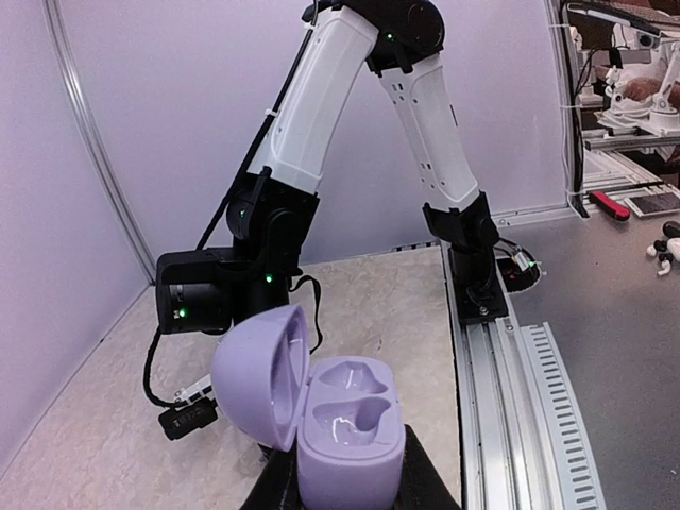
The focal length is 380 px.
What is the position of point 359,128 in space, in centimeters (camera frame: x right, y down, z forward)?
(3.4, -23.6, 66.7)

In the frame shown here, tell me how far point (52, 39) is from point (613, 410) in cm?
122.9

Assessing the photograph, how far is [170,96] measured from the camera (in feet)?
2.252

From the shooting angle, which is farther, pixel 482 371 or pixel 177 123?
pixel 177 123

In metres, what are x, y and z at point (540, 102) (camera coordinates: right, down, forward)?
(0.369, -0.285, 0.590)

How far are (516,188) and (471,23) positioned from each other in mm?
328

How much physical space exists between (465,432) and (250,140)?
25.20 inches

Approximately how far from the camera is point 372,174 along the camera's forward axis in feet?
2.329

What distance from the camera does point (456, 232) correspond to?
0.471 meters

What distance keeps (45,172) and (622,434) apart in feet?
3.418

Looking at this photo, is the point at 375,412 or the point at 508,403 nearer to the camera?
the point at 375,412

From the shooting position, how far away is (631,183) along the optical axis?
0.682 metres

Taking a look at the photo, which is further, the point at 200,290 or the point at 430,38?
the point at 430,38

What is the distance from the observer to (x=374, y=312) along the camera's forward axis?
56.4cm

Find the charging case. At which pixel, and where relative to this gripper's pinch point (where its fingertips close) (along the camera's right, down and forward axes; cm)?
(351, 430), offset (0.1, -1.4, -2.0)

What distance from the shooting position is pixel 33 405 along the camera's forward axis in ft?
1.675

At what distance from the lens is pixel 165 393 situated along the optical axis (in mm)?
509

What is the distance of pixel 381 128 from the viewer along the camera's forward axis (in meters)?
0.661
